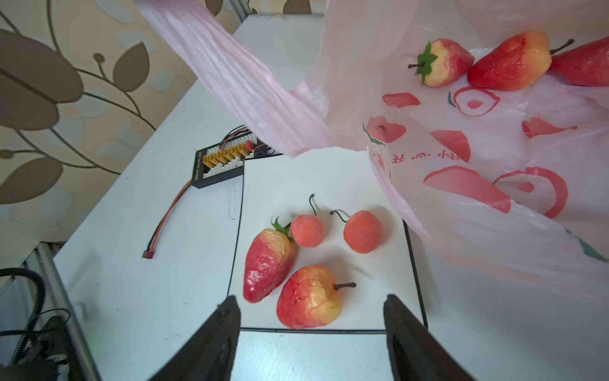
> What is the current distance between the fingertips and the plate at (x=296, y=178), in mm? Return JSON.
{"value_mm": 224}
